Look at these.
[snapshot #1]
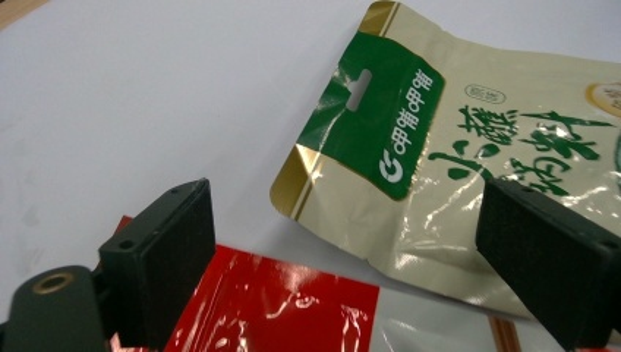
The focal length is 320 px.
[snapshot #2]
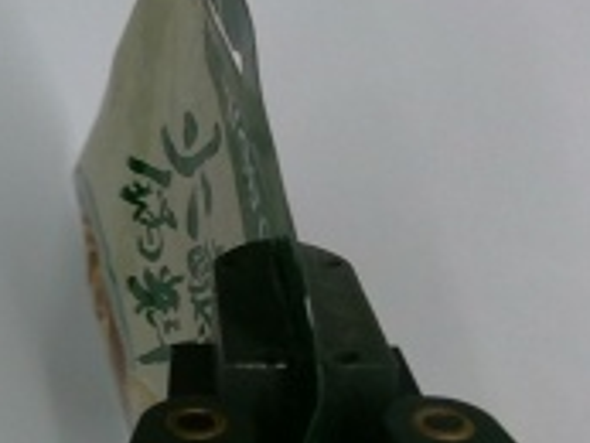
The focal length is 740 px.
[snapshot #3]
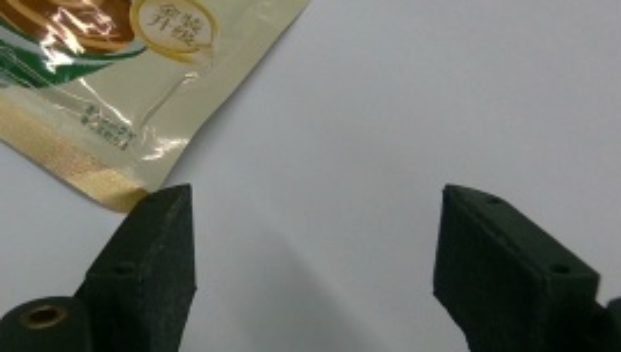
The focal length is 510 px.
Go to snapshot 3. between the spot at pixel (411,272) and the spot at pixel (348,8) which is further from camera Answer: The spot at pixel (348,8).
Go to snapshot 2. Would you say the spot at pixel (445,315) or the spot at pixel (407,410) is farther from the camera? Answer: The spot at pixel (445,315).
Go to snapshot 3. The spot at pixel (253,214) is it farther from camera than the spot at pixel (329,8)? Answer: Nope.
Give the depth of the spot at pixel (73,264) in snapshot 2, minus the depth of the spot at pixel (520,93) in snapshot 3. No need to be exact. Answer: 64 mm.
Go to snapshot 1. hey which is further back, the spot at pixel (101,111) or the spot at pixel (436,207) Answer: The spot at pixel (101,111).
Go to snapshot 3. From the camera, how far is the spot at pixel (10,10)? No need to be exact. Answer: 144 mm.
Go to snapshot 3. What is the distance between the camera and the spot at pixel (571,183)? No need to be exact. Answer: 183 mm.
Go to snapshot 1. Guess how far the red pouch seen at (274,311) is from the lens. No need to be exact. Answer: 110 mm.
